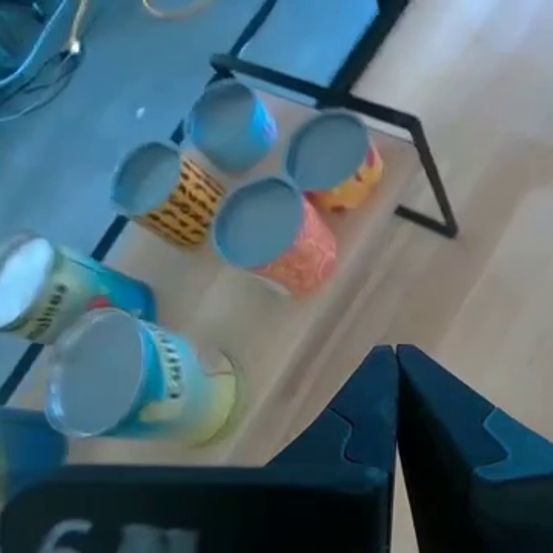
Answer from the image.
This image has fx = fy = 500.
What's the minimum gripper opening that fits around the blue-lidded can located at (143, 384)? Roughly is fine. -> 6 centimetres
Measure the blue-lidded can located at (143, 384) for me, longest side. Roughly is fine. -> 11 centimetres
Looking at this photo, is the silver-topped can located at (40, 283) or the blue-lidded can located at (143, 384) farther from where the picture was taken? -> the silver-topped can
